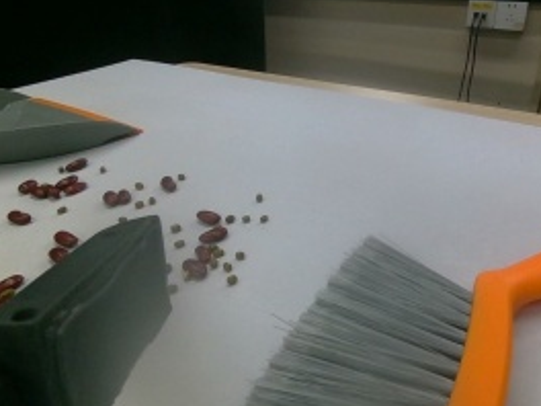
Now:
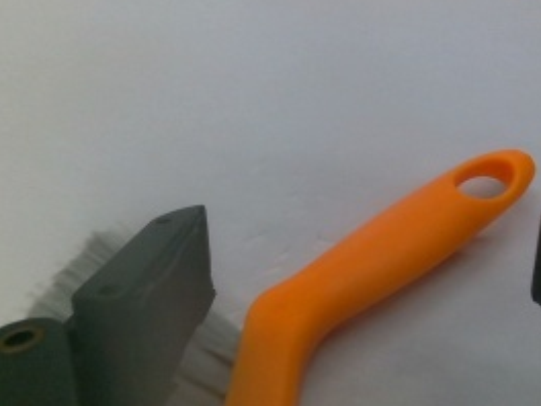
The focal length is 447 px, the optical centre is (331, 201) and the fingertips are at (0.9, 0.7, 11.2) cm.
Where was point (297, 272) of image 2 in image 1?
[501, 267]
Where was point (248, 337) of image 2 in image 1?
[480, 289]
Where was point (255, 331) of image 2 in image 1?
[483, 287]
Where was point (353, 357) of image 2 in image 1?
out of view
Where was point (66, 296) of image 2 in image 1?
[357, 266]
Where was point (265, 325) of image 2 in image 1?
[489, 285]
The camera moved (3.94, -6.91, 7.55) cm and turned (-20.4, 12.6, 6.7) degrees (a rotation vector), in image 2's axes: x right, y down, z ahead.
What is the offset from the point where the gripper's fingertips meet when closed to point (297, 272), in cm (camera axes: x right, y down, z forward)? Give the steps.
Match in image 1: (501, 267)
Lens distortion: small
With the camera's turn undone = (501, 267) rotated by (20.4, -12.6, -6.7) degrees = (394, 92)
Shift in y = 92 - 272 = -180 px
Pixels from centre = 92 - 201 = -109 px
Depth = (focal length * move down - pixels from centre * move ahead) / shift = (447 * (-6.91) - (-109) * 7.55) / (-180) = (-3088.77 - (-822.95)) / (-180) = -2265.82 / (-180) = 12.6 cm
Right of the camera = (x - centre x) * depth / focal length = (297 - 331) * 12.6 / 447 = -1.0 cm
Down from the camera = (y - centre y) * depth / focal length = (272 - 201) * 12.6 / 447 = 2.0 cm
Offset = (right, down, depth) - fingertips = (-1.0, 2.0, 12.6) - (0.9, 0.7, 11.2) = (-1.9, 1.3, 1.4) cm
If I closed now, would that point be between the fingertips? maybe
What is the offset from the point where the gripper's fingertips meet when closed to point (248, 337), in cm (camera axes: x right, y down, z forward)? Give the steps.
Match in image 1: (480, 289)
Lens distortion: small
With the camera's turn undone = (480, 289) rotated by (20.4, -12.6, -6.7) degrees = (375, 116)
Shift in y = 116 - 337 = -221 px
Pixels from centre = 116 - 201 = -85 px
Depth = (focal length * move down - pixels from centre * move ahead) / shift = (447 * (-6.91) - (-85) * 7.55) / (-221) = (-3088.77 - (-641.75)) / (-221) = -2447.02 / (-221) = 11.1 cm
Right of the camera = (x - centre x) * depth / focal length = (248 - 331) * 11.1 / 447 = -2.1 cm
Down from the camera = (y - centre y) * depth / focal length = (337 - 201) * 11.1 / 447 = 3.4 cm
Offset = (right, down, depth) - fingertips = (-2.1, 3.4, 11.1) - (0.9, 0.7, 11.2) = (-3.0, 2.7, -0.1) cm
If I closed now, would that point be between the fingertips? no
